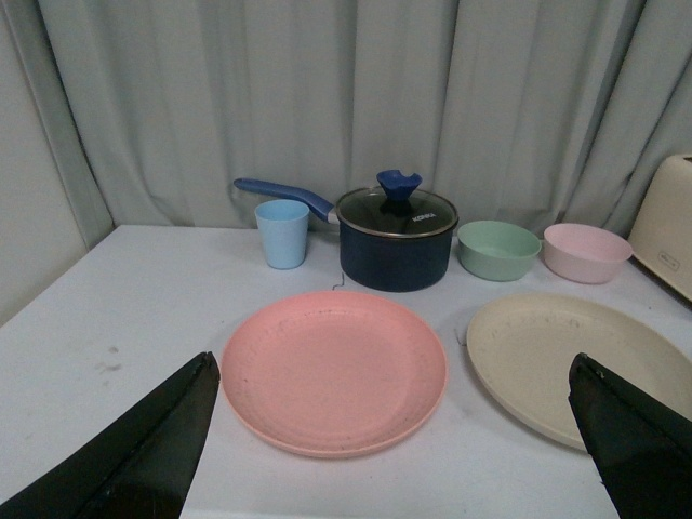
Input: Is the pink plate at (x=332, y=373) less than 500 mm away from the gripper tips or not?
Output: Yes
